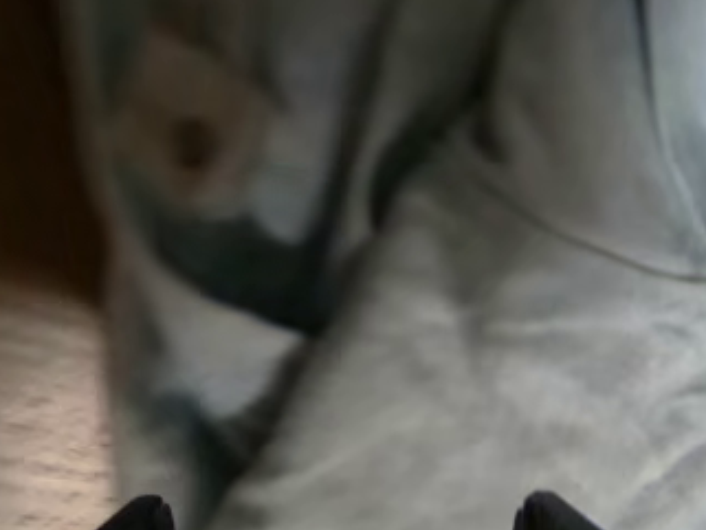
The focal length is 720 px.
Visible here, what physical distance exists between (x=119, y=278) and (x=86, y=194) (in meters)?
0.014

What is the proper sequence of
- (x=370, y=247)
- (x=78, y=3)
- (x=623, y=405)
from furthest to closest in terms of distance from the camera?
(x=623, y=405)
(x=370, y=247)
(x=78, y=3)

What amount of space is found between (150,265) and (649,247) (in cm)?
9.4

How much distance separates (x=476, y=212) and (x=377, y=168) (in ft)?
0.069

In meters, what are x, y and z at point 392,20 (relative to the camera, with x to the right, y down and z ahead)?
(0.006, -0.037, 0.108)

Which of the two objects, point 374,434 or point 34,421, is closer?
point 34,421

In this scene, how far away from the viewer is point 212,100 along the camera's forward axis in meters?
0.103

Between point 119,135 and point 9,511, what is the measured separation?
0.066 meters

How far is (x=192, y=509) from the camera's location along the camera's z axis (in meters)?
0.127

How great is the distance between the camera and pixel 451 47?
0.113m

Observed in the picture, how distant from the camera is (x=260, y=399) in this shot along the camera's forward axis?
12.4cm

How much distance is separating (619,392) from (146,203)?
108 mm

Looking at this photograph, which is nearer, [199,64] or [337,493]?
[199,64]

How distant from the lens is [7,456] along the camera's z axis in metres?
0.113

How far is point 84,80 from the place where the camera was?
0.096 meters

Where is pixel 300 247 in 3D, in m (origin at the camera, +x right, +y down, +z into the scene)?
(-0.009, -0.003, 0.117)

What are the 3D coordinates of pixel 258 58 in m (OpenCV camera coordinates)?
(-0.014, -0.030, 0.103)

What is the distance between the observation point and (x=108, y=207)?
0.341 feet

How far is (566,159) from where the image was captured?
0.414 ft

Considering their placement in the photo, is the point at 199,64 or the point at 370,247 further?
the point at 370,247

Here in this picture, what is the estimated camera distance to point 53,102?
9.6cm

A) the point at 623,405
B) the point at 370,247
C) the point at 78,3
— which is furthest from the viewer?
the point at 623,405

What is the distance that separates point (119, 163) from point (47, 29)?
2.0 centimetres
